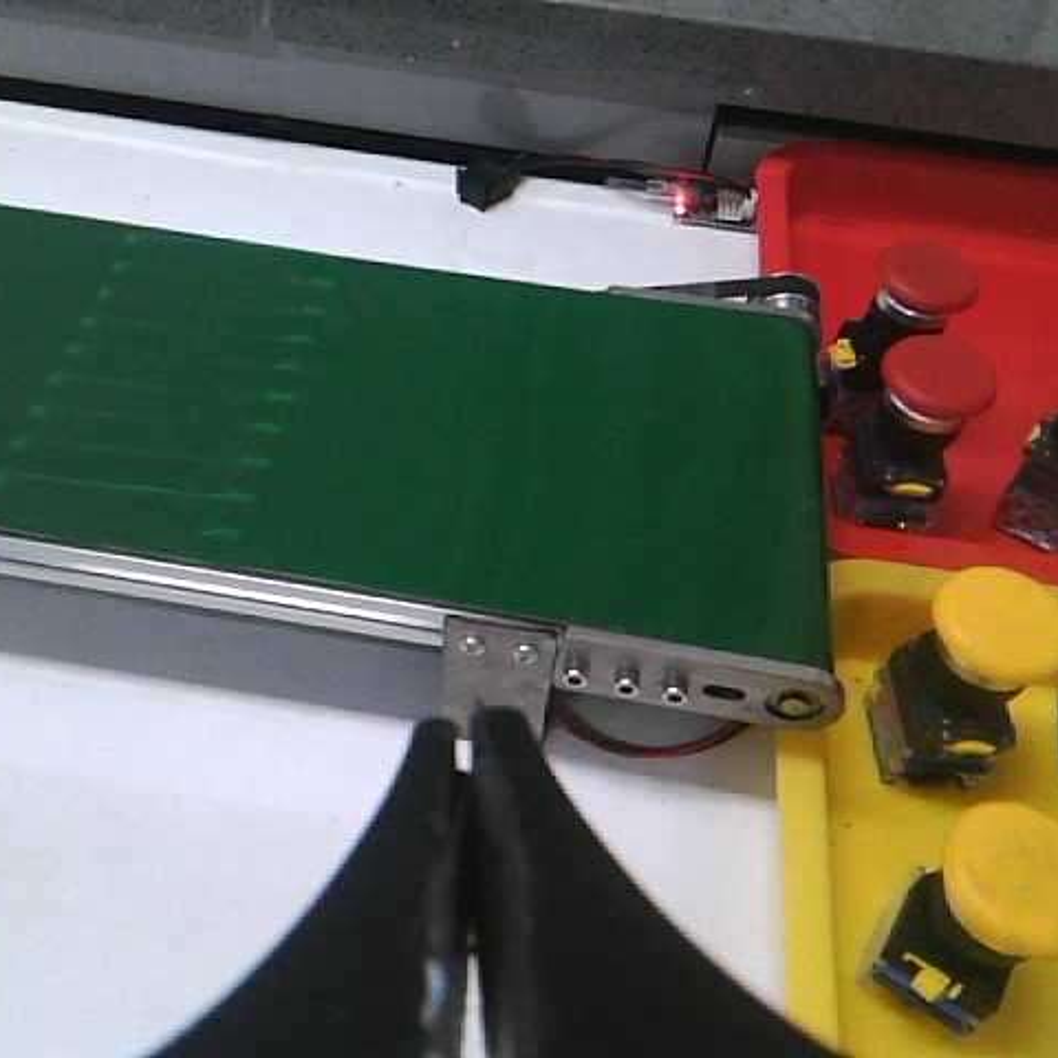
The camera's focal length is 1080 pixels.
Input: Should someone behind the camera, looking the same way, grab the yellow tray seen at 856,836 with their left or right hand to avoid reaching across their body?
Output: right
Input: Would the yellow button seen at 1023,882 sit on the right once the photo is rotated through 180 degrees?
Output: no
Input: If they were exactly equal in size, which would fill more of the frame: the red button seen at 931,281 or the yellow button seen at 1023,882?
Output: the yellow button
